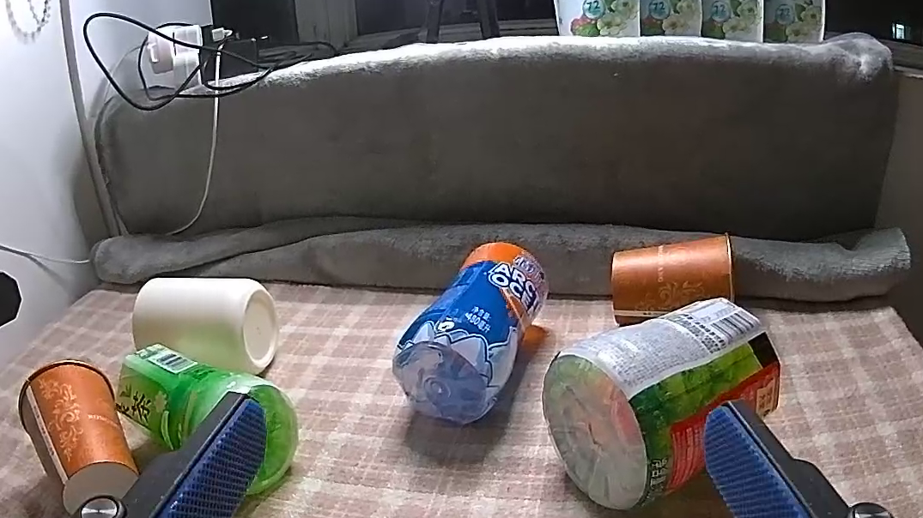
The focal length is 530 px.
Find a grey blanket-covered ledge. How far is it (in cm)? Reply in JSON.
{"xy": [495, 138], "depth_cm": 43.6}
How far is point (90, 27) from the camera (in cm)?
50.6
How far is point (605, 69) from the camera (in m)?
0.393
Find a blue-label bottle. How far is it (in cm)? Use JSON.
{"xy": [476, 344], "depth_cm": 28.5}
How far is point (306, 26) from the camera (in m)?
1.133
